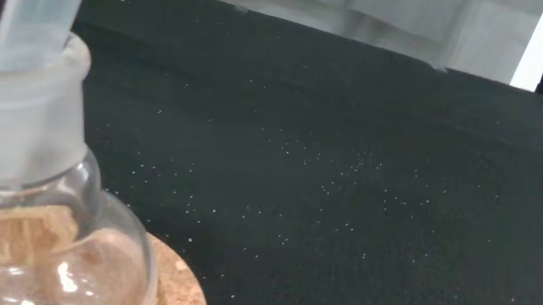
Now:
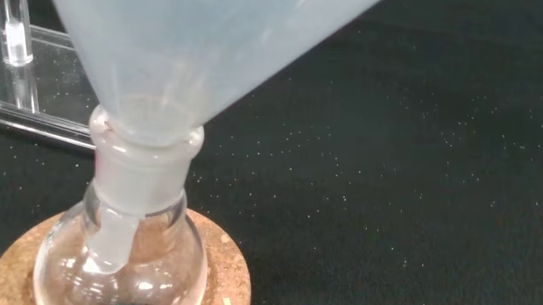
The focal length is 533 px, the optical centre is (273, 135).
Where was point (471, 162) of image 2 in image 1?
[357, 209]
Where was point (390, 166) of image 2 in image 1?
[266, 204]
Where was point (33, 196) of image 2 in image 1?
out of view
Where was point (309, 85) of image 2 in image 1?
[192, 117]
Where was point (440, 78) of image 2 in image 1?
[334, 130]
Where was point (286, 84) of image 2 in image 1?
[165, 113]
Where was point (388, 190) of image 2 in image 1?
[260, 228]
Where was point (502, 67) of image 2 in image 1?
[397, 129]
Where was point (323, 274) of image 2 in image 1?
out of view
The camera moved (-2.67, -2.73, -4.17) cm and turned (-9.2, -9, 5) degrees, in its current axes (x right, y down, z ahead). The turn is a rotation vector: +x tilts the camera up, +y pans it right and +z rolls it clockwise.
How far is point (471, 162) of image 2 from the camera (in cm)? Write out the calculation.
Match in image 1: (357, 209)
Lens distortion: small
With the camera's turn undone = (357, 209) rotated by (9.2, 9, -5) degrees = (447, 113)
Shift in y = 113 − 162 = -49 px
Pixels from centre = 113 − 135 = -22 px
Depth = (focal length × move down − pixels from centre × move ahead) / shift = (533 × (-2.73) − (-22) × (-4.17)) / (-49) = (-1455.09 − 91.74) / (-49) = -1546.83 / (-49) = 31.6 cm
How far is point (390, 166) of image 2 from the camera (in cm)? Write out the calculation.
Match in image 1: (266, 204)
Lens distortion: small
With the camera's turn undone = (266, 204) rotated by (9.2, 9, -5) degrees = (352, 115)
Shift in y = 115 − 166 = -51 px
Pixels from centre = 115 − 135 = -20 px
Depth = (focal length × move down − pixels from centre × move ahead) / shift = (533 × (-2.73) − (-20) × (-4.17)) / (-51) = (-1455.09 − 83.4) / (-51) = -1538.49 / (-51) = 30.2 cm
